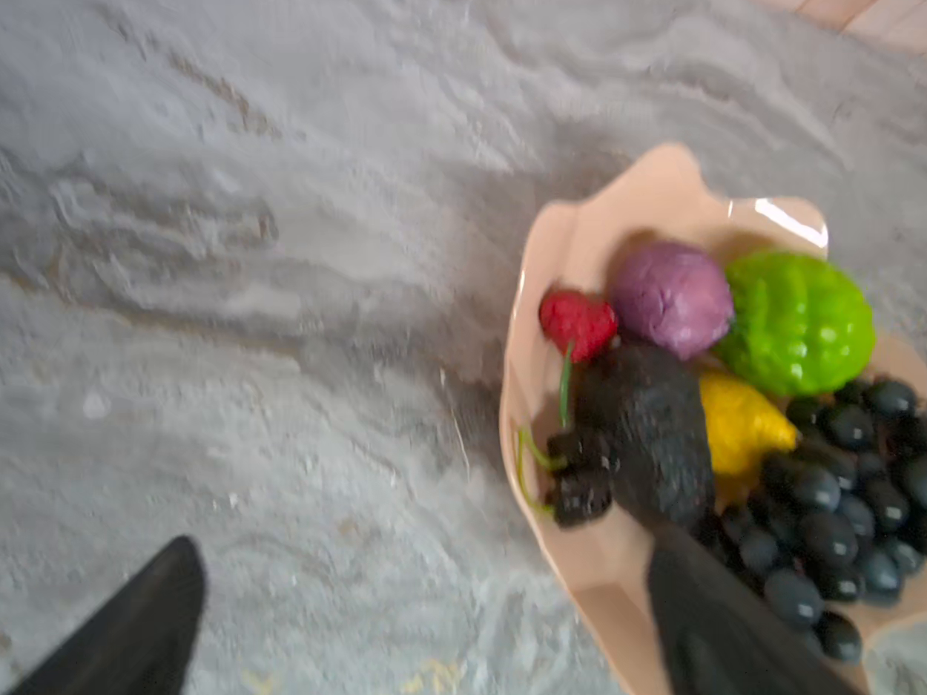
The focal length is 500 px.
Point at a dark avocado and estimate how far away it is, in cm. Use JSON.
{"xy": [639, 394], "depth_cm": 22.8}
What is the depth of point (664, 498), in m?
0.226
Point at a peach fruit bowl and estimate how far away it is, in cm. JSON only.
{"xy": [658, 202], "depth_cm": 27.8}
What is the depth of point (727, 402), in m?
0.253
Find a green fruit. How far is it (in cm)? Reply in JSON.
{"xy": [797, 345], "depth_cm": 23.8}
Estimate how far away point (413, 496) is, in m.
0.241
